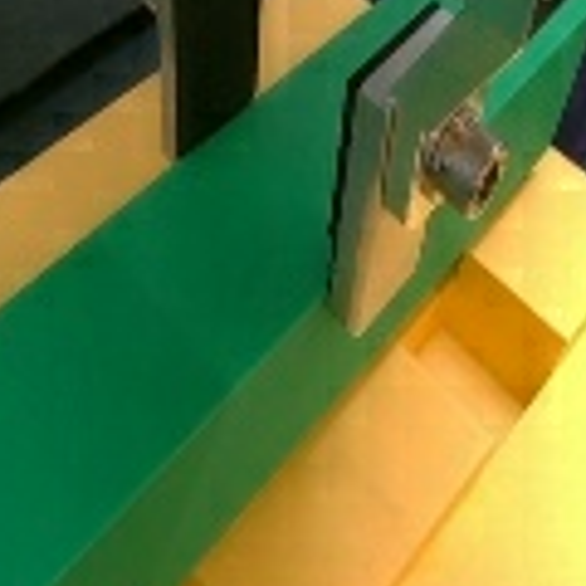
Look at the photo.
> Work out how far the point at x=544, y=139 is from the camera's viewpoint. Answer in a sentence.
It's 21.7 cm away.
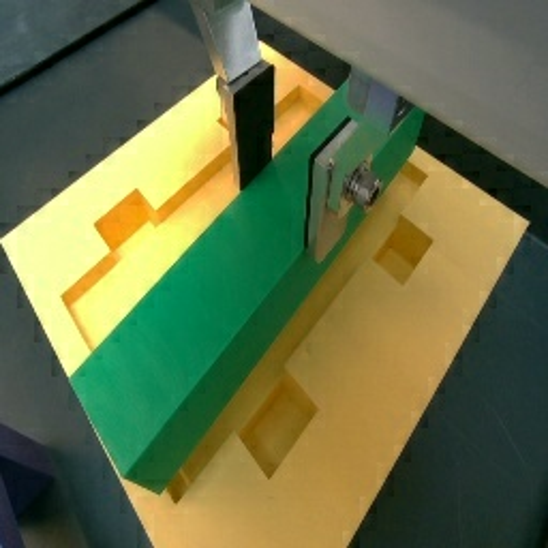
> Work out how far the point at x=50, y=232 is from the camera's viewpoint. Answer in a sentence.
It's 20.8 cm away.
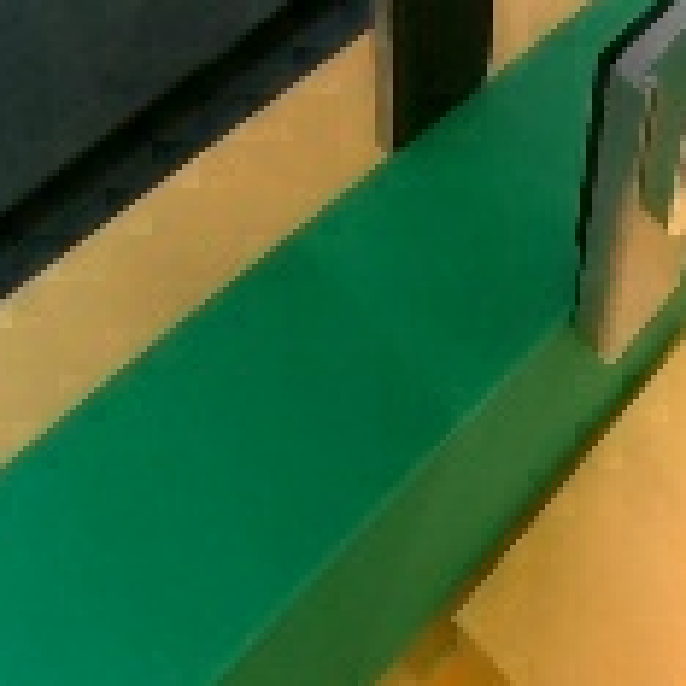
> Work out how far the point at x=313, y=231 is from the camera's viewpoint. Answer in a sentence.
It's 14.2 cm away.
